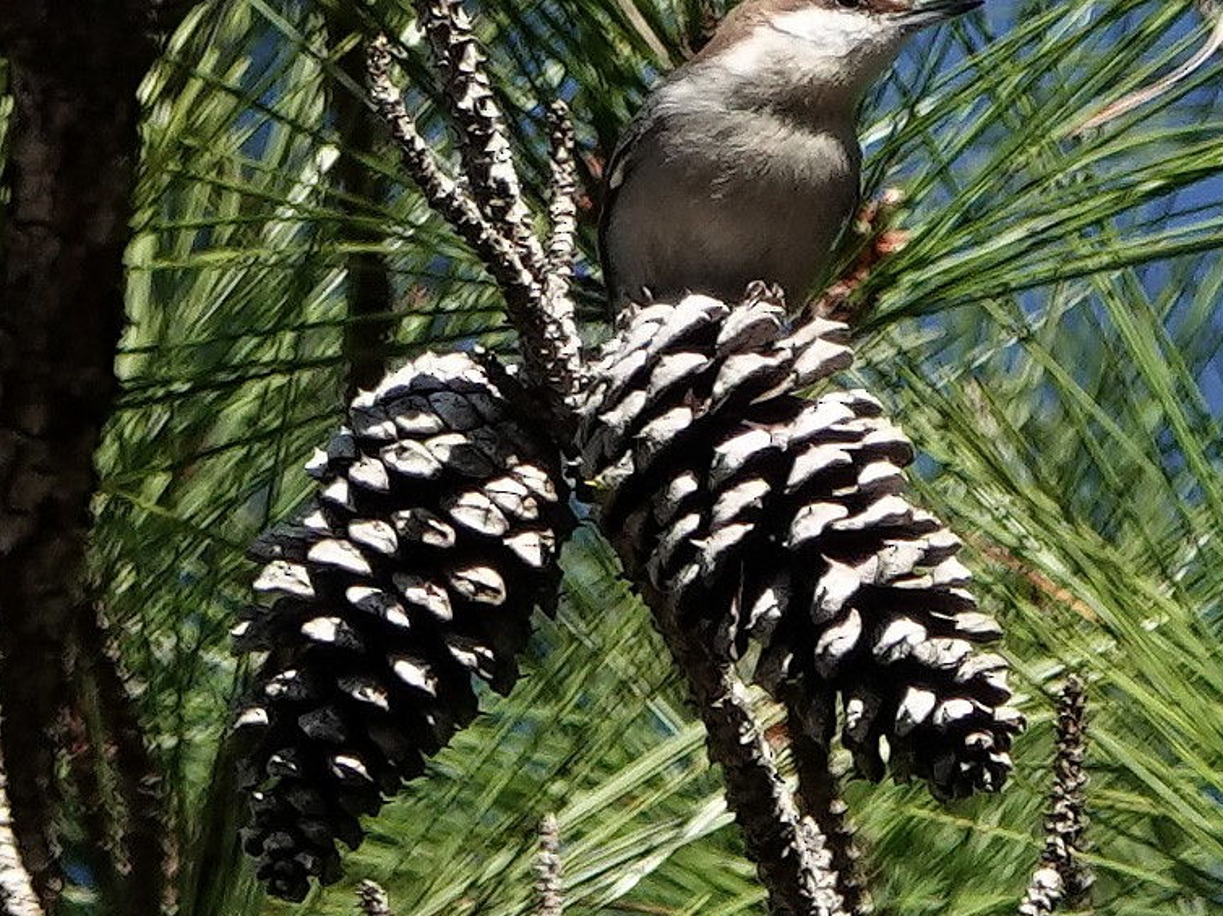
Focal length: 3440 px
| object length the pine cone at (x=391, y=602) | 8cm |
